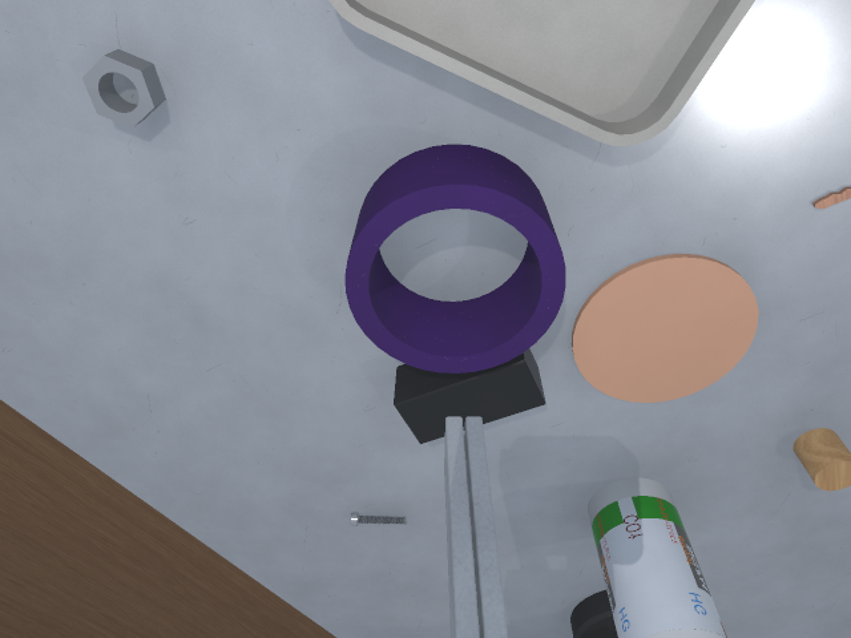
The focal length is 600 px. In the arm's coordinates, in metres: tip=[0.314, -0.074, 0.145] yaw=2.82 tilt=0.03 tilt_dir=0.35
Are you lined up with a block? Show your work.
Block: pixel (466, 395)
Spot straight below the gripper: (451, 188)
Offset right in the picture ≈ 0.010 m
Offset up in the picture ≈ -0.102 m
Picture right, in the arm's axes = (cos(yaw), sin(yaw)) = (cos(2.82), sin(2.82)) = (-0.949, 0.316)
Picture up, in the arm's axes = (-sin(yaw), cos(yaw)) = (-0.316, -0.949)
Move = offset right · picture right + offset up · picture up = 0.010 · (-0.949, 0.316) + (-0.102) · (-0.316, -0.949) = (0.023, 0.100) m
Target = tip + move = (0.314, -0.074) + (0.023, 0.100) = (0.337, 0.026) m
Distance to move = √(0.023² + 0.100²) = 0.103 m
Lined up (within 0.02 m)? 0.103 ≥ 0.02, so no
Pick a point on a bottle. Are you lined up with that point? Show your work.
Bottle: pixel (650, 564)
Spot straight below the gripper: (451, 188)
Offset right in the picture ≈ 0.120 m
Offset up in the picture ≈ -0.206 m
Picture right, in the arm's axes = (cos(yaw), sin(yaw)) = (cos(2.82), sin(2.82)) = (-0.949, 0.316)
Picture up, in the arm's axes = (-sin(yaw), cos(yaw)) = (-0.316, -0.949)
Move = offset right · picture right + offset up · picture up = 0.120 · (-0.949, 0.316) + (-0.206) · (-0.316, -0.949) = (-0.049, 0.233) m
Target = tip + move = (0.314, -0.074) + (-0.049, 0.233) = (0.265, 0.159) m
Distance to move = √((-0.049)² + 0.233²) = 0.238 m
Lined up (within 0.02 m)? 0.238 ≥ 0.02, so no
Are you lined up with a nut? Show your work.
Nut: pixel (109, 93)
Spot straight below the gripper: (451, 188)
Offset right in the picture ≈ -0.149 m
Offset up in the picture ≈ 0.045 m
Picture right, in the arm's axes = (cos(yaw), sin(yaw)) = (cos(2.82), sin(2.82)) = (-0.949, 0.316)
Picture up, in the arm's axes = (-sin(yaw), cos(yaw)) = (-0.316, -0.949)
Move = offset right · picture right + offset up · picture up = -0.149 · (-0.949, 0.316) + 0.045 · (-0.316, -0.949) = (0.127, -0.090) m
Target = tip + move = (0.314, -0.074) + (0.127, -0.090) = (0.441, -0.164) m
Distance to move = √(0.127² + (-0.090)²) = 0.156 m
Lined up (within 0.02 m)? 0.156 ≥ 0.02, so no
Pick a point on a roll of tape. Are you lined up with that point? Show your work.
Roll of tape: pixel (460, 322)
Spot straight below the gripper: (451, 188)
Offset right in the picture ≈ 0.006 m
Offset up in the picture ≈ -0.065 m
Picture right, in the arm's axes = (cos(yaw), sin(yaw)) = (cos(2.82), sin(2.82)) = (-0.949, 0.316)
Picture up, in the arm's axes = (-sin(yaw), cos(yaw)) = (-0.316, -0.949)
Move = offset right · picture right + offset up · picture up = 0.006 · (-0.949, 0.316) + (-0.065) · (-0.316, -0.949) = (0.015, 0.064) m
Target = tip + move = (0.314, -0.074) + (0.015, 0.064) = (0.329, -0.010) m
Distance to move = √(0.015² + 0.064²) = 0.066 m
Lined up (within 0.02 m)? 0.066 ≥ 0.02, so no
